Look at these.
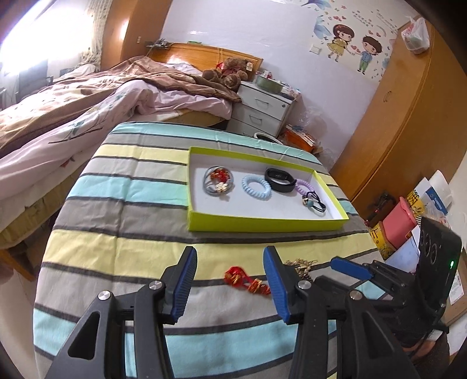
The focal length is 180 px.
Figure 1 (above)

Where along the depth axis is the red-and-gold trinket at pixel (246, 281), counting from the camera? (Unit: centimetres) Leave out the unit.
18.7
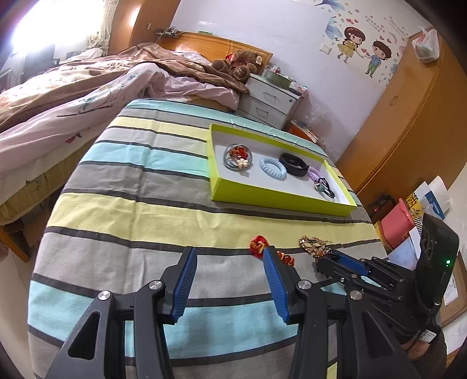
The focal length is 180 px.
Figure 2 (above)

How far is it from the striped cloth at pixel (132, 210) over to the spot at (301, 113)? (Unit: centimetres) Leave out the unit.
169.1
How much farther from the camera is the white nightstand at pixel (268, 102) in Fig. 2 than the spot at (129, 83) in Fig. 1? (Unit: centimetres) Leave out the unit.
62.5
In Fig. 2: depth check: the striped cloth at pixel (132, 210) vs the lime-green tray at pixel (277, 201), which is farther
lime-green tray
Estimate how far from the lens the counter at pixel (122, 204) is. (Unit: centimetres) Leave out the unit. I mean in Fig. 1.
20.1
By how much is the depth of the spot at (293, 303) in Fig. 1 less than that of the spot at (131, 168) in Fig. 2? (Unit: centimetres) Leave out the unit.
12.4
